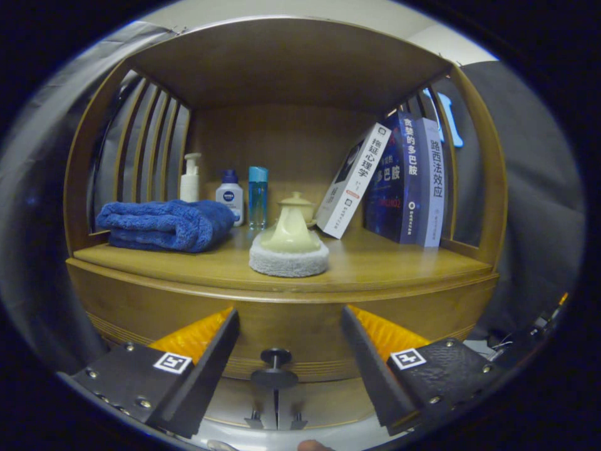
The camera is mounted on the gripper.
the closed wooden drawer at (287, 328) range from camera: 13.7 centimeters
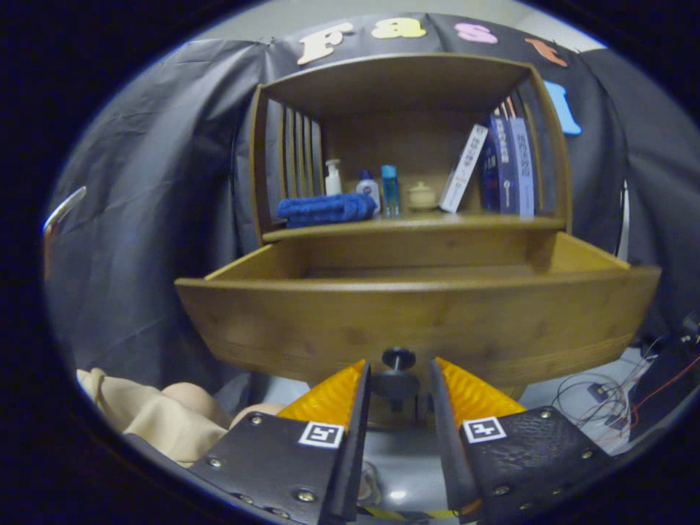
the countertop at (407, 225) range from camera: 34.7 centimeters
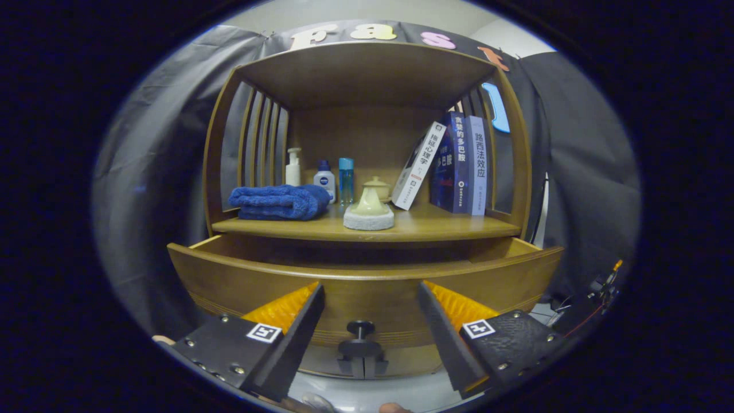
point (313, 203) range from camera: 30.2 centimeters
